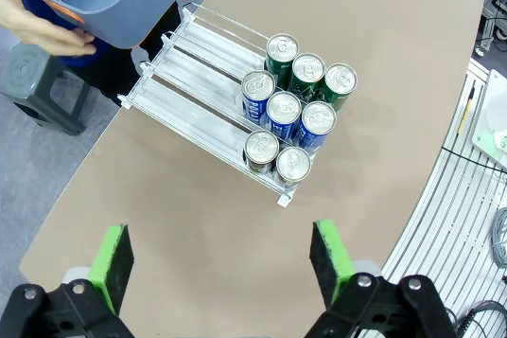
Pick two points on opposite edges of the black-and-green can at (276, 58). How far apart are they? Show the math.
Real span ≈ 4.2 cm
Edges: (266, 56), (291, 63)
Apparent span = √((291 - 266)² + (63 - 56)²) = 26 px
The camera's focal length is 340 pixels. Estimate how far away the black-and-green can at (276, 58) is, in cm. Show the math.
Distance = focal length · real span / apparent span = 340 · 4.2 / 26 = 54.9 cm
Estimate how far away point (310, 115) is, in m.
0.486
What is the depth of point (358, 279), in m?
0.097
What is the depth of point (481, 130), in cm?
69.7
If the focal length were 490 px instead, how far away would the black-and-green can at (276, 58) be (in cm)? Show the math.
Distance = focal length · real span / apparent span = 490 · 4.2 / 26 = 79.2 cm
